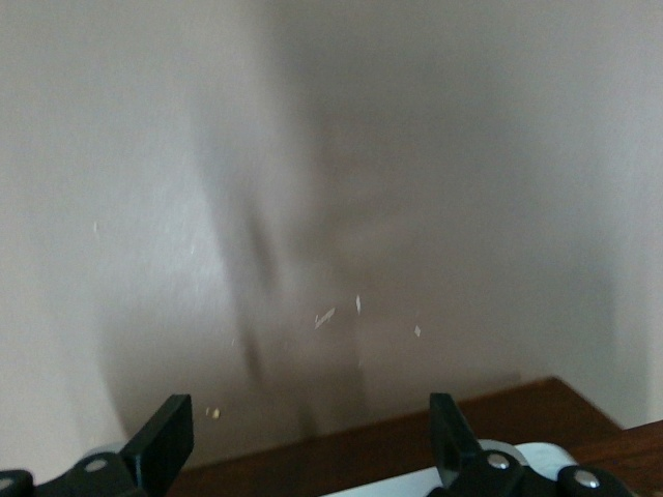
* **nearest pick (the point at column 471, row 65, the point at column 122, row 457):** The point at column 122, row 457.
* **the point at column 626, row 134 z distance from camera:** 0.27 m.
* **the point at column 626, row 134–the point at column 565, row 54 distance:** 0.07 m.
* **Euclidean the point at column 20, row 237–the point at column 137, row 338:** 0.09 m.
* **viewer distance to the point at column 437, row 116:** 0.25 m.
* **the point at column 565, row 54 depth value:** 0.25 m.
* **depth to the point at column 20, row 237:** 0.23 m.
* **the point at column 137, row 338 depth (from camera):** 0.26 m.
